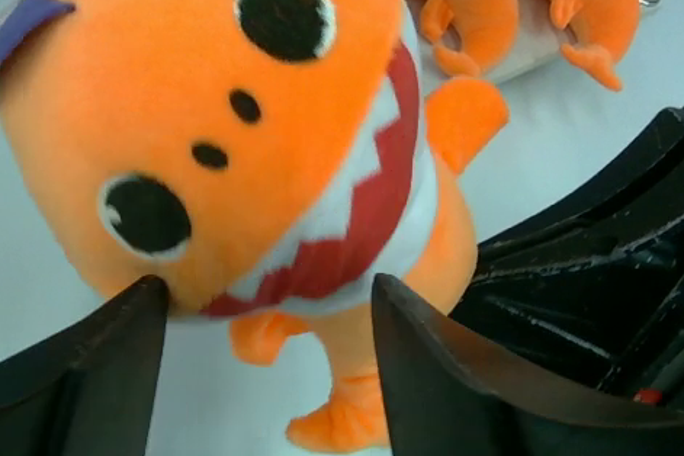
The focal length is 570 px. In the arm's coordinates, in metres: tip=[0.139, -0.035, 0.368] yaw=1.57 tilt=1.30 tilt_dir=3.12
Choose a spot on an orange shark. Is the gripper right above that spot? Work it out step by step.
Orange shark: pixel (221, 132)
Spot straight below the gripper: (266, 290)
Gap right in the picture: about -0.012 m
Gap up in the picture: about 0.023 m
Picture right, in the arm's axes = (cos(yaw), sin(yaw)) = (cos(1.57), sin(1.57)) = (0.001, 1.000)
Picture up, in the arm's axes = (-sin(yaw), cos(yaw)) = (-1.000, 0.001)
Move = gap right * picture right + gap up * picture up = -0.012 * (0.001, 1.000) + 0.023 * (-1.000, 0.001) = (-0.023, -0.012) m
New position = tip + move = (0.139, -0.035) + (-0.023, -0.012) = (0.116, -0.047) m
Distance to move = sqrt((-0.023)^2 + (-0.012)^2) = 0.026 m
Lined up (within 0.02 m)? 0.026 >= 0.02, so no
